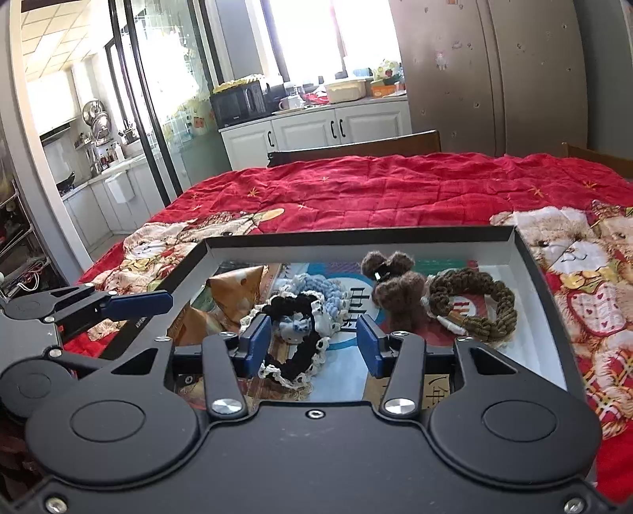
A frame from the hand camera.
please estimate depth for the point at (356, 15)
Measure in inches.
about 63.0 inches
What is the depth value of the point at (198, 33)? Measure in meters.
about 1.783 meters
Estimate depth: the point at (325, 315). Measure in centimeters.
about 19.6 centimeters
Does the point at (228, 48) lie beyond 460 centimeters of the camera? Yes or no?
no
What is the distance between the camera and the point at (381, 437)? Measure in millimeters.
about 47 millimeters
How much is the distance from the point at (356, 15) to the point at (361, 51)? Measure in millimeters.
about 302 millimeters
